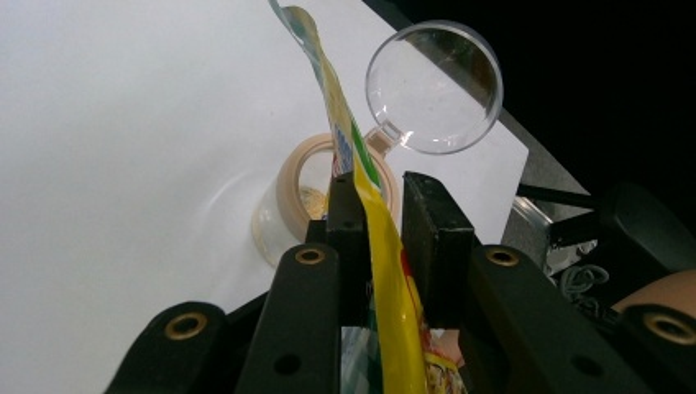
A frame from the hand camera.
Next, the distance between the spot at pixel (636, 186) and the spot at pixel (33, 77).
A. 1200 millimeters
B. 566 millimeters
B. 566 millimeters
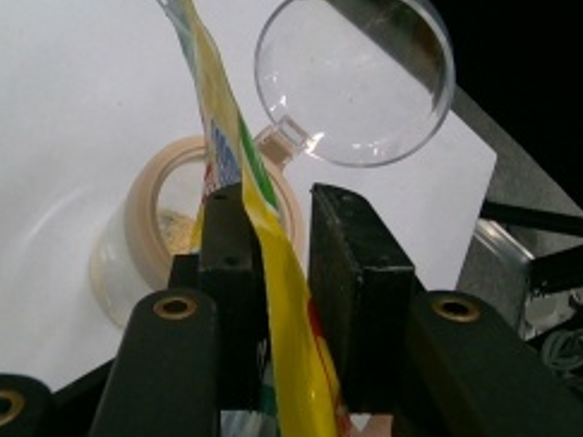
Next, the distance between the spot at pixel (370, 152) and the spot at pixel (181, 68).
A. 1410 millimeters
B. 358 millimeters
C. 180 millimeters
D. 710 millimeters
C. 180 millimeters
